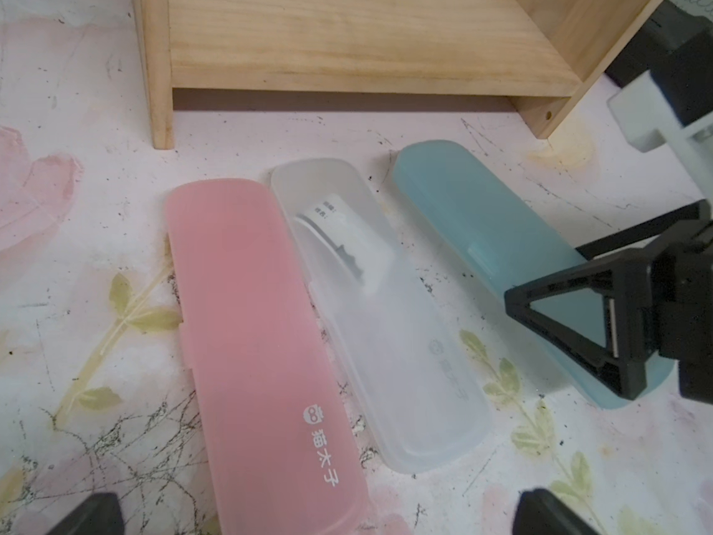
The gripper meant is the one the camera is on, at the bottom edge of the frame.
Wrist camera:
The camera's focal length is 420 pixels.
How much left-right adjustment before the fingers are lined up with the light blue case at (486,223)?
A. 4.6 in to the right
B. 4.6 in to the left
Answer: A
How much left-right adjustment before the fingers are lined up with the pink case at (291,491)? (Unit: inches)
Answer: 0.5 in to the left
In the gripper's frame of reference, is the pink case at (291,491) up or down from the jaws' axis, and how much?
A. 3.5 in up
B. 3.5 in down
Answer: B
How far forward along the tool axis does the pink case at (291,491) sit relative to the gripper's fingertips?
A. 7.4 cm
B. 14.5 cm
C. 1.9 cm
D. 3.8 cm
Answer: A
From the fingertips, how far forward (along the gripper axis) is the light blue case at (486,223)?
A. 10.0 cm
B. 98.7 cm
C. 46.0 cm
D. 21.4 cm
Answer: D
